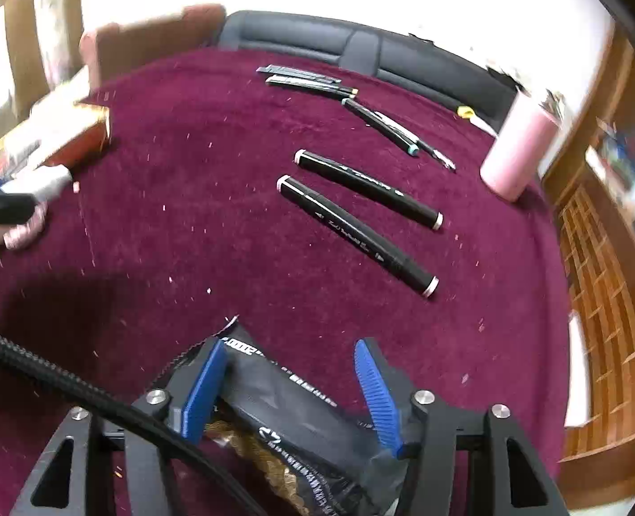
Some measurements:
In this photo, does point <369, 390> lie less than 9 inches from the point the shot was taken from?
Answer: yes
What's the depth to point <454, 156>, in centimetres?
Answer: 35.1 centimetres
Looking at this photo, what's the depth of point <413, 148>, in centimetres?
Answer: 31.2 centimetres
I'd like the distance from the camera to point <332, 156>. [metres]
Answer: 0.284 metres
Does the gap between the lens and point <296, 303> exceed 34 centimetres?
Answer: no
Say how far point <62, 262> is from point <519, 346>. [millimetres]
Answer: 391 millimetres
